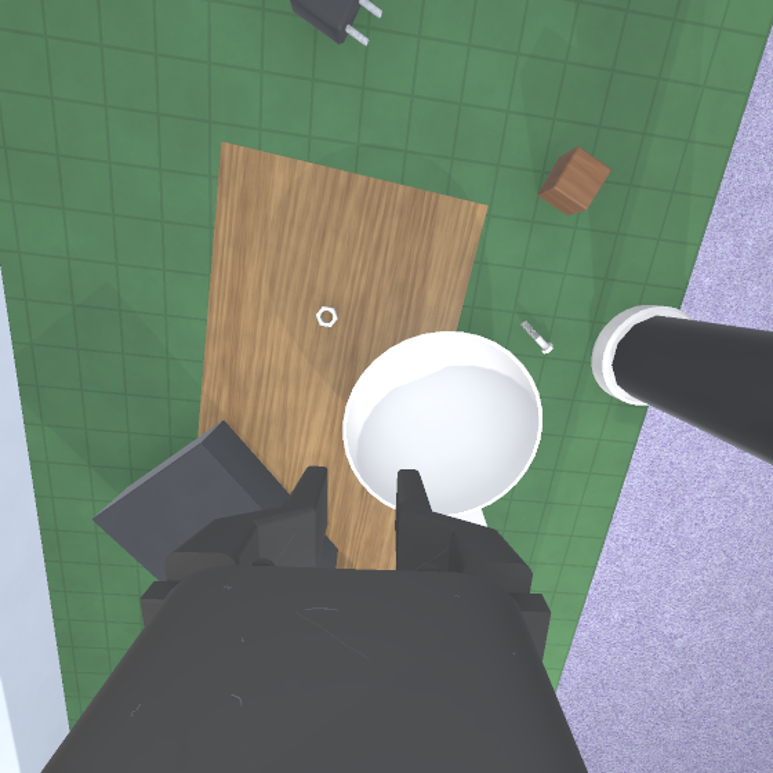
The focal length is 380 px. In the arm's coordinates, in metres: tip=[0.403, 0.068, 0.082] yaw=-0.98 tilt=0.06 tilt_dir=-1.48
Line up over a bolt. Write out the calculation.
Bolt: at (537, 338)
Spot straight below the gripper: (365, 375)
Offset right in the picture ~ 0.153 m
Offset up in the picture ~ 0.026 m
Picture right, in the arm's axes = (cos(yaw), sin(yaw)) = (cos(-0.98), sin(-0.98)) = (0.557, -0.830)
Picture up, in the arm's axes = (-sin(yaw), cos(yaw)) = (0.830, 0.557)
Move = offset right * picture right + offset up * picture up = 0.153 * (0.557, -0.830) + 0.026 * (0.830, 0.557) = (0.107, -0.113) m
Goal = tip + move = (0.403, 0.068) + (0.107, -0.113) = (0.510, -0.045) m
Length of the move = sqrt(0.107**2 + (-0.113)**2) = 0.156 m
Already lined up (within 0.02 m)? 0.156 >= 0.02, so no
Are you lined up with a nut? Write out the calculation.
Nut: at (326, 323)
Spot straight below the gripper: (365, 375)
Offset right in the picture ~ -0.034 m
Offset up in the picture ~ 0.034 m
Picture right, in the arm's axes = (cos(yaw), sin(yaw)) = (cos(-0.98), sin(-0.98)) = (0.557, -0.830)
Picture up, in the arm's axes = (-sin(yaw), cos(yaw)) = (0.830, 0.557)
Move = offset right * picture right + offset up * picture up = -0.034 * (0.557, -0.830) + 0.034 * (0.830, 0.557) = (0.009, 0.047) m
Goal = tip + move = (0.403, 0.068) + (0.009, 0.047) = (0.412, 0.115) m
Length of the move = sqrt(0.009**2 + 0.047**2) = 0.048 m
Lined up (within 0.02 m)? 0.048 >= 0.02, so no
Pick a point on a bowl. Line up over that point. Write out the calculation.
Bowl: at (443, 421)
Spot straight below the gripper: (365, 375)
Offset right in the picture ~ 0.075 m
Offset up in the picture ~ -0.055 m
Picture right, in the arm's axes = (cos(yaw), sin(yaw)) = (cos(-0.98), sin(-0.98)) = (0.557, -0.830)
Picture up, in the arm's axes = (-sin(yaw), cos(yaw)) = (0.830, 0.557)
Move = offset right * picture right + offset up * picture up = 0.075 * (0.557, -0.830) + (-0.055) * (0.830, 0.557) = (-0.004, -0.093) m
Goal = tip + move = (0.403, 0.068) + (-0.004, -0.093) = (0.399, -0.025) m
Length of the move = sqrt((-0.004)**2 + (-0.093)**2) = 0.093 m
Already lined up (within 0.02 m)? 0.093 >= 0.02, so no
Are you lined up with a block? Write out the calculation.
Block: at (574, 181)
Spot straight below the gripper: (365, 375)
Offset right in the picture ~ 0.152 m
Offset up in the picture ~ 0.147 m
Picture right, in the arm's axes = (cos(yaw), sin(yaw)) = (cos(-0.98), sin(-0.98)) = (0.557, -0.830)
Picture up, in the arm's axes = (-sin(yaw), cos(yaw)) = (0.830, 0.557)
Move = offset right * picture right + offset up * picture up = 0.152 * (0.557, -0.830) + 0.147 * (0.830, 0.557) = (0.207, -0.044) m
Goal = tip + move = (0.403, 0.068) + (0.207, -0.044) = (0.610, 0.024) m
Length of the move = sqrt(0.207**2 + (-0.044)**2) = 0.212 m
Lined up (within 0.02 m)? 0.212 >= 0.02, so no
